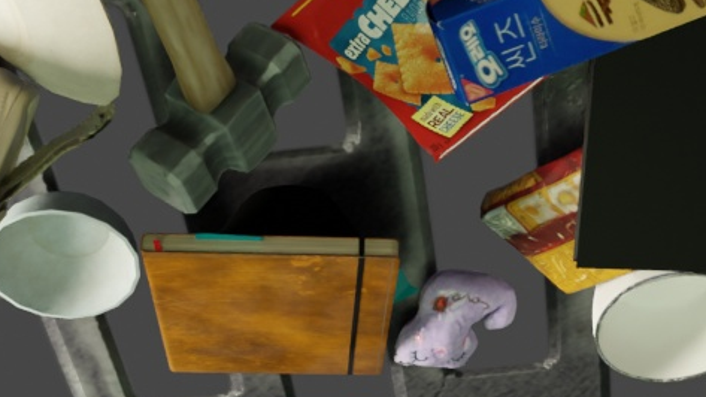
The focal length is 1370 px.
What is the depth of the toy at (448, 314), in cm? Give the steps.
Opposite edges: (395, 361), (514, 290)
True size ≈ 10.3 cm
Size in pixels = √((514 − 395)² + (361 − 290)²) = 139 px
Distance from the camera = focal length × true size / size in pixels = 1370 × 10.3 / 139 = 101.5 cm
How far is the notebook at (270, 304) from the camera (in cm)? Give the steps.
Opposite edges: (152, 299), (396, 304)
True size ≈ 16.9 cm
Size in pixels = √((396 − 152)² + (304 − 299)²) = 244 px
Distance from the camera = focal length × true size / size in pixels = 1370 × 16.9 / 244 = 94.9 cm
